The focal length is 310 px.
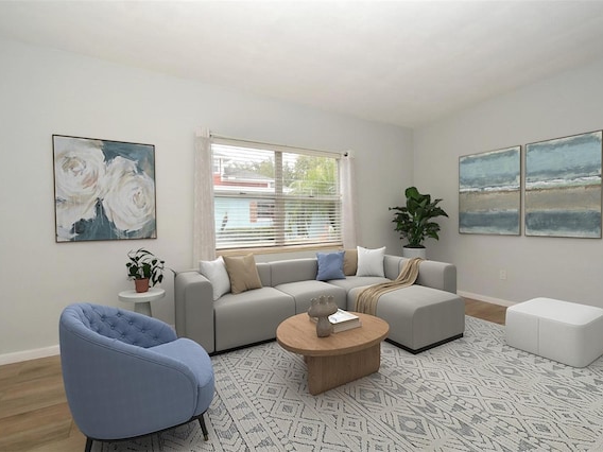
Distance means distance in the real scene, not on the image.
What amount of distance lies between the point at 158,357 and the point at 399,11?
288 centimetres

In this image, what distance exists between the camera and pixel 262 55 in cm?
303

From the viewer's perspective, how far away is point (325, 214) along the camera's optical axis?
186 inches

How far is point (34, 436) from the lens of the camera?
1.85m

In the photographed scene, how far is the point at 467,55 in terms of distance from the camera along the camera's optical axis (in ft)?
9.88

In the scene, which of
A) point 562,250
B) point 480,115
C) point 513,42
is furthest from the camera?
point 480,115

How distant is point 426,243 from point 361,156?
6.27 feet

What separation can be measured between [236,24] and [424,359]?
323 centimetres

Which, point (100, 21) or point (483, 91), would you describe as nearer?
point (100, 21)

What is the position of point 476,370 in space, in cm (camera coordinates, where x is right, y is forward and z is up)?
(139, 240, -115)

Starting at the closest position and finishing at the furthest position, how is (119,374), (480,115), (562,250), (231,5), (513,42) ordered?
(119,374) → (231,5) → (513,42) → (562,250) → (480,115)

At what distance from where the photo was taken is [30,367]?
2748 millimetres

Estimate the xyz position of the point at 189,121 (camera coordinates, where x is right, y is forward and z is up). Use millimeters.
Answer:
(-1296, 3619, 1215)

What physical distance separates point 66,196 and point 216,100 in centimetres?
189

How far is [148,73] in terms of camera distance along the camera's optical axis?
3.39 meters

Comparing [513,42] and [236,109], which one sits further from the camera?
[236,109]

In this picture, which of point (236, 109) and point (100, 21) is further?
point (236, 109)

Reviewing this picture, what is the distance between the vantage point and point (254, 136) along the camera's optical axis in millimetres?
4009

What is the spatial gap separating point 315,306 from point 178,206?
2.18m

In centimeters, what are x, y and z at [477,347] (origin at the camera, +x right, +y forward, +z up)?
(165, 282, -114)

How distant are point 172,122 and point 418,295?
324cm

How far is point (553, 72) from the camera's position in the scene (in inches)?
136

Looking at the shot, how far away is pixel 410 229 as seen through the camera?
193 inches
